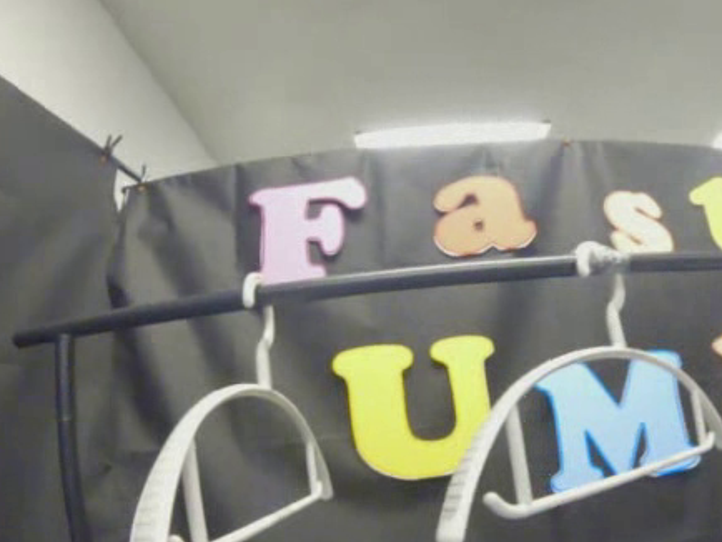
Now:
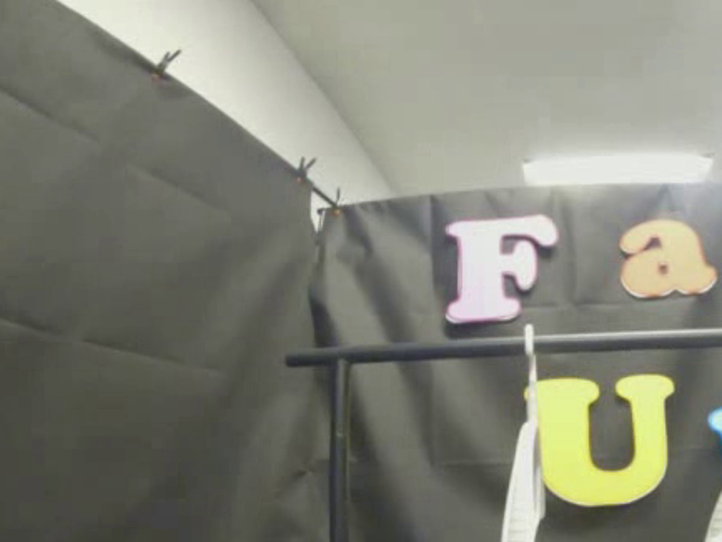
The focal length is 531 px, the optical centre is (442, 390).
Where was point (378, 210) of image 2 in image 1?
[182, 184]
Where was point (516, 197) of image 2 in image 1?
[325, 160]
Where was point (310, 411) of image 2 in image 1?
[111, 401]
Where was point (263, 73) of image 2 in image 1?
[88, 55]
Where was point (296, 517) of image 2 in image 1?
[106, 517]
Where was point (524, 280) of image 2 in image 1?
[330, 245]
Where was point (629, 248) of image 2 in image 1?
[443, 206]
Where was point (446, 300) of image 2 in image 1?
[247, 271]
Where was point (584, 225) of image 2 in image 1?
[396, 186]
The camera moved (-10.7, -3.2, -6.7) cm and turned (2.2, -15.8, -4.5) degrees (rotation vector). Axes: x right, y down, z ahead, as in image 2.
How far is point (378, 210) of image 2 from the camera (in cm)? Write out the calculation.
Match in image 1: (182, 184)
Lens distortion: too large to triangulate
Estimated depth ~ 137.4 cm
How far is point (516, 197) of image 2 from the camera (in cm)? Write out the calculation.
Match in image 1: (325, 160)
Lens distortion: too large to triangulate
Estimated depth ~ 131.9 cm
